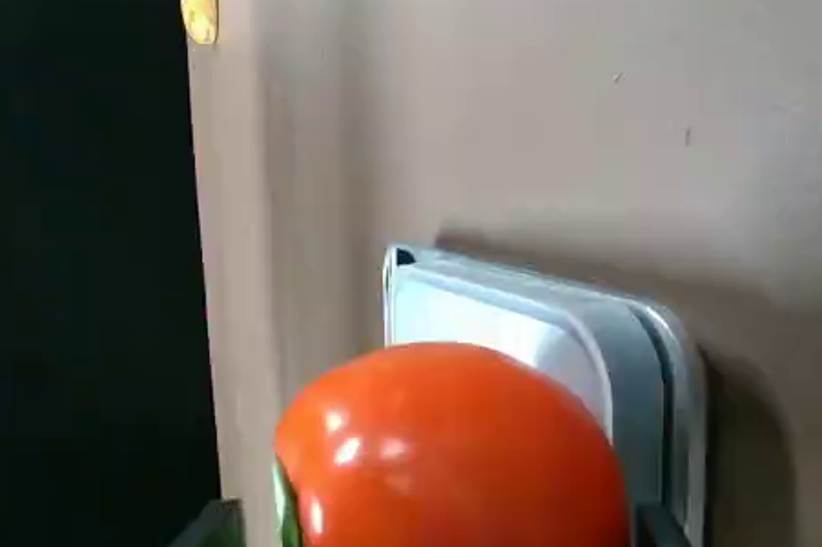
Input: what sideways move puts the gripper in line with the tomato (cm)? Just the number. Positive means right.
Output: 0.5
